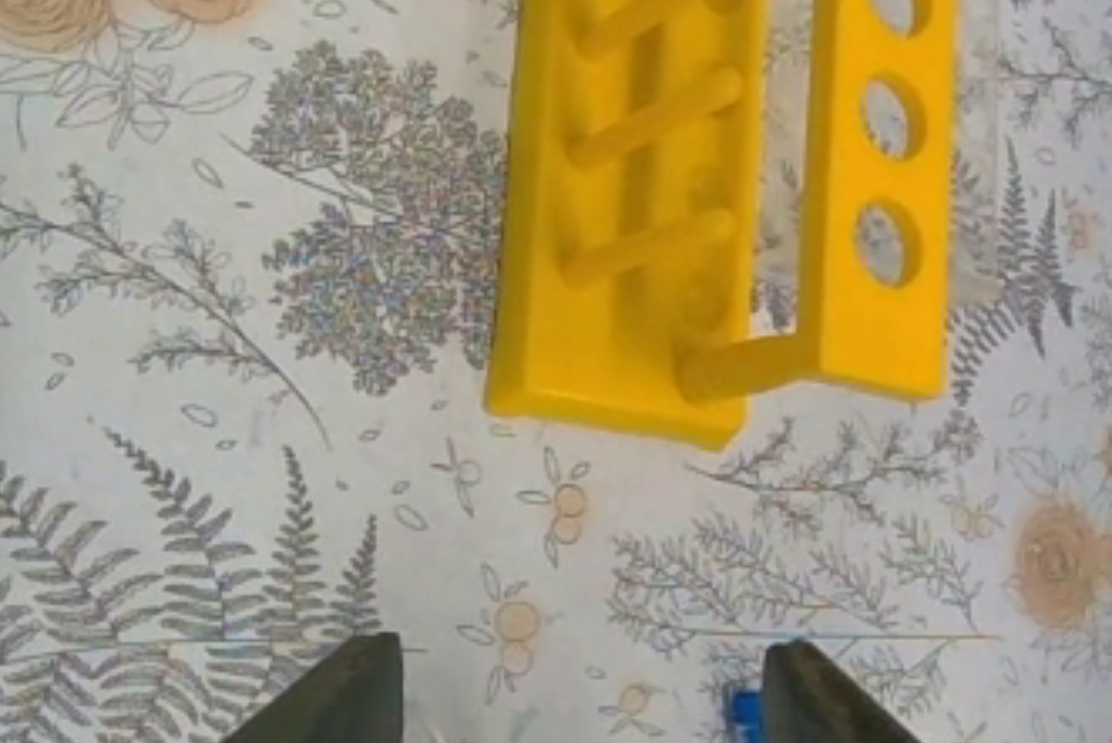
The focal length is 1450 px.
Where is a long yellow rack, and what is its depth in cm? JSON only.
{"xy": [623, 351], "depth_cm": 39.5}
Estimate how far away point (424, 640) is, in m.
0.374
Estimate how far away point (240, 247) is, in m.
0.356
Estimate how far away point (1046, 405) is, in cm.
50.6
